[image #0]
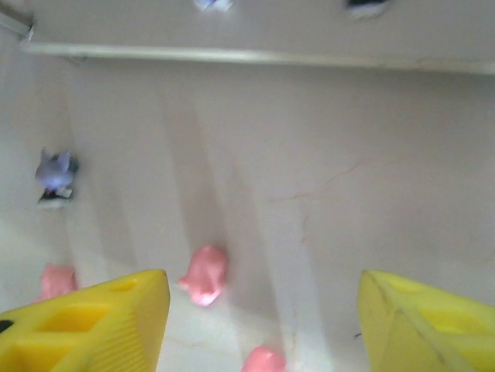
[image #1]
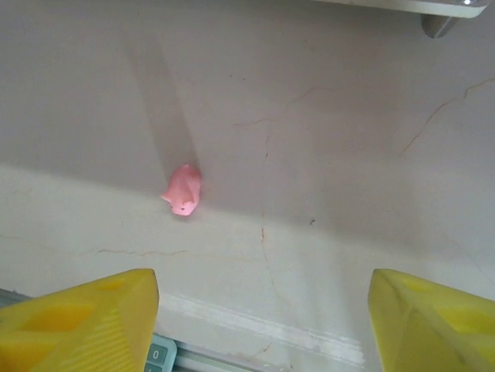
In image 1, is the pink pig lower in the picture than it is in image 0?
No

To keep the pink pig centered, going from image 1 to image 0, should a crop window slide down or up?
Down

